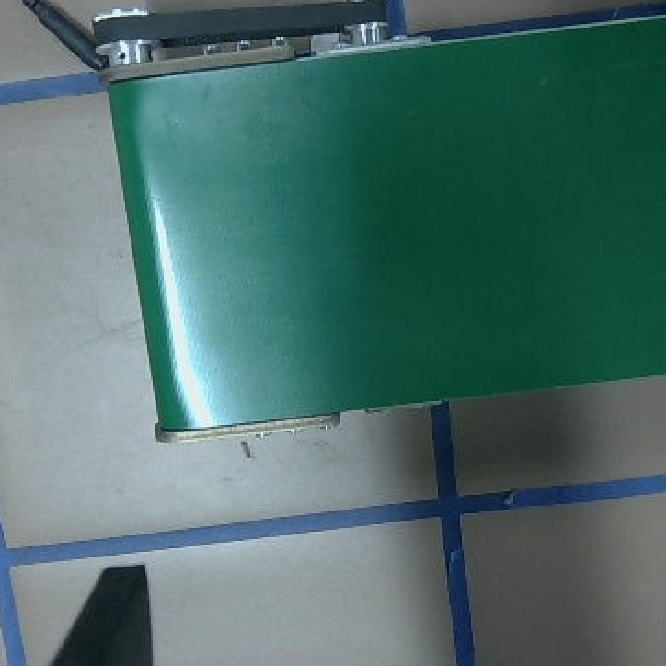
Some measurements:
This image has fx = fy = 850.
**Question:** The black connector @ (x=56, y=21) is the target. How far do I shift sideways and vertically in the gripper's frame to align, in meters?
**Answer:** 0.148 meters to the left / 0.149 meters up.

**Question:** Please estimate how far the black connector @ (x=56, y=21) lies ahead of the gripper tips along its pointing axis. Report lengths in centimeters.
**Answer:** 26.5 centimeters.

